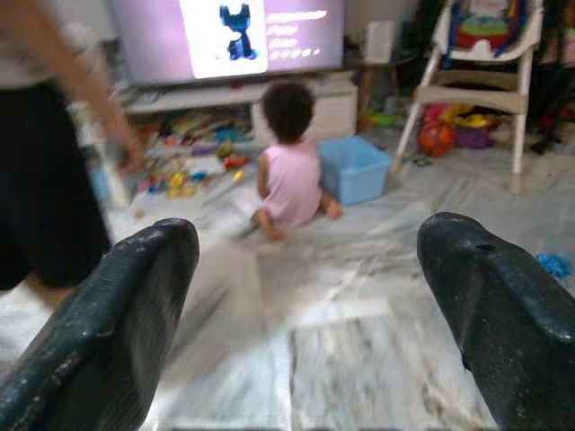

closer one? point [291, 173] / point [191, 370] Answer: That would be point [191, 370].
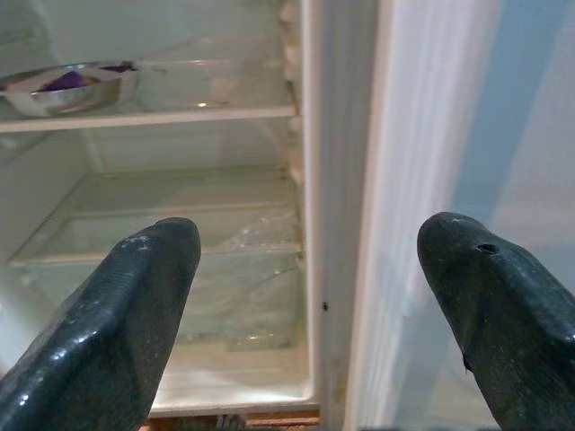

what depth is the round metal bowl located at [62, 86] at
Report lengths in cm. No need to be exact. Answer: It's about 37 cm away.
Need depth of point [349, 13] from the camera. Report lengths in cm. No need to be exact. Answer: It's 20 cm away.
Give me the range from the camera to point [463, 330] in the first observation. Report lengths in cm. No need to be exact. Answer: I'd estimate 8 cm.
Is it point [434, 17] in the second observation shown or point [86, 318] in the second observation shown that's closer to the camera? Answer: Point [86, 318] in the second observation shown, by the look of it.
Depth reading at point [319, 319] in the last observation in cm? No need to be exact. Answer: Maybe 37 cm.
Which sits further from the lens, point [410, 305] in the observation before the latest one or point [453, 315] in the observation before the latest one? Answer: point [410, 305] in the observation before the latest one
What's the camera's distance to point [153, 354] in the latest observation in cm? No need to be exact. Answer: It's 7 cm away.
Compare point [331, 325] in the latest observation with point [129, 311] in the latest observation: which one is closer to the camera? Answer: That would be point [129, 311] in the latest observation.
